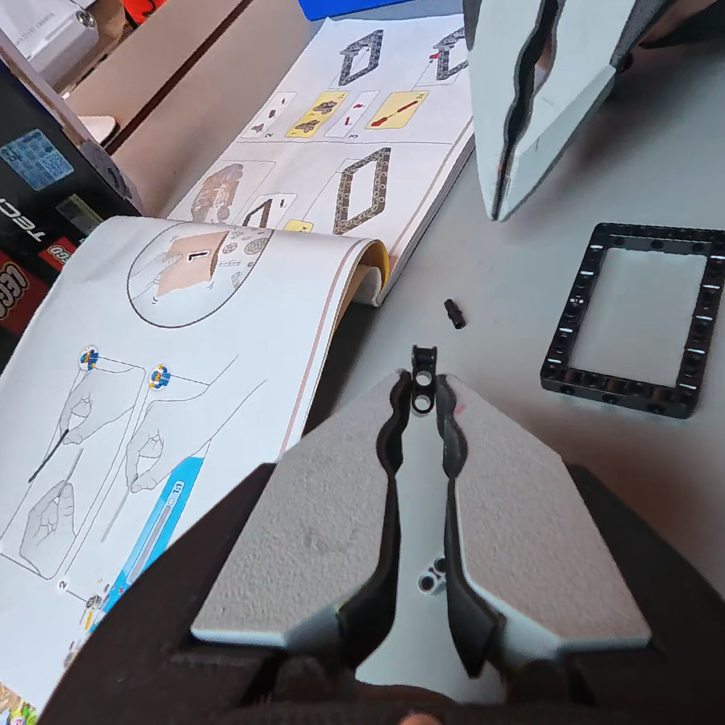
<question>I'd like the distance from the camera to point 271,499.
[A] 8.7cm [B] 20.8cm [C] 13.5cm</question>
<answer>[A] 8.7cm</answer>
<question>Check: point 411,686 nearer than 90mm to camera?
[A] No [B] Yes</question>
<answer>[A] No</answer>
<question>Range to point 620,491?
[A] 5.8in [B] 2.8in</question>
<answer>[A] 5.8in</answer>
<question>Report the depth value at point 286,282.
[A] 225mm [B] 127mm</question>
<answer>[A] 225mm</answer>
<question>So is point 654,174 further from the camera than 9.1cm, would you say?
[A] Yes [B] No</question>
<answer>[A] Yes</answer>
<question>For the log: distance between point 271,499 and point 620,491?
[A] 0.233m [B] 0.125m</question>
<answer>[B] 0.125m</answer>
